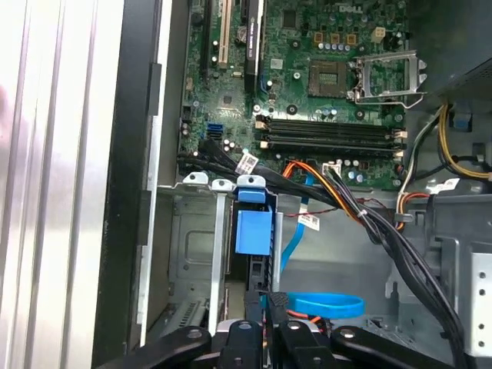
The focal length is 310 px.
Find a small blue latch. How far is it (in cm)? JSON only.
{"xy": [254, 236], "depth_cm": 18.5}
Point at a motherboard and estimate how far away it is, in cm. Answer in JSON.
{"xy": [272, 81], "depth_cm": 33.6}
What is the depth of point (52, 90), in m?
0.353
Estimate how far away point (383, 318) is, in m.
0.337
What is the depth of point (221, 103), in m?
0.334
